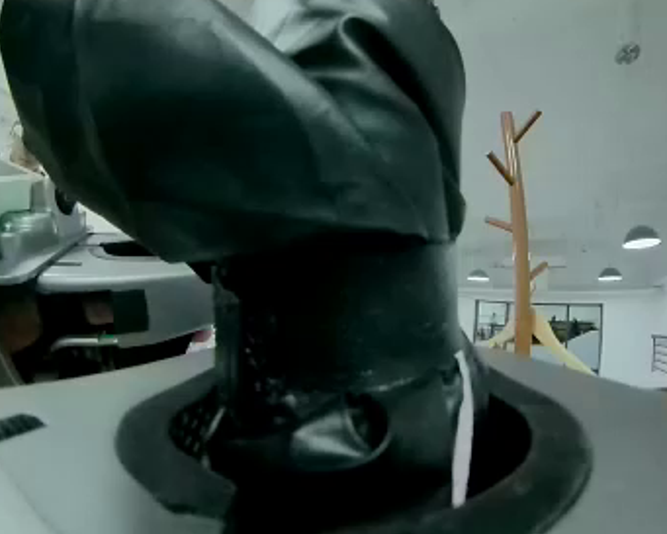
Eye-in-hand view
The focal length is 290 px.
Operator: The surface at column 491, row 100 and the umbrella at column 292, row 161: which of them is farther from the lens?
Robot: the surface at column 491, row 100
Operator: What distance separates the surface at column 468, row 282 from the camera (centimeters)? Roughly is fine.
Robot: 715 centimeters
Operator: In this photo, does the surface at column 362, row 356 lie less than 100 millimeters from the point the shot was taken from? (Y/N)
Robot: Y
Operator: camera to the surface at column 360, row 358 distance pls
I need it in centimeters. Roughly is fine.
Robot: 7 centimeters
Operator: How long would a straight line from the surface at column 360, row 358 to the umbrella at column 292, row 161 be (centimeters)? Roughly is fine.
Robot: 5 centimeters
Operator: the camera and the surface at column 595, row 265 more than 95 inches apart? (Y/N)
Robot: Y
